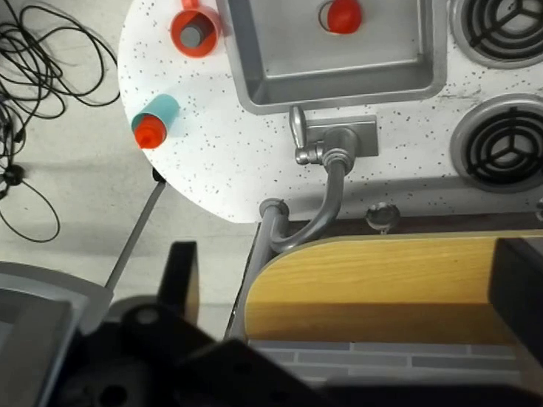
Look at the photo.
Is the red cup at [195, 23]'s width bigger than 8.7 cm? no
How much distance separates the camera from the red cup at [195, 23] (centimeters)? 60 cm
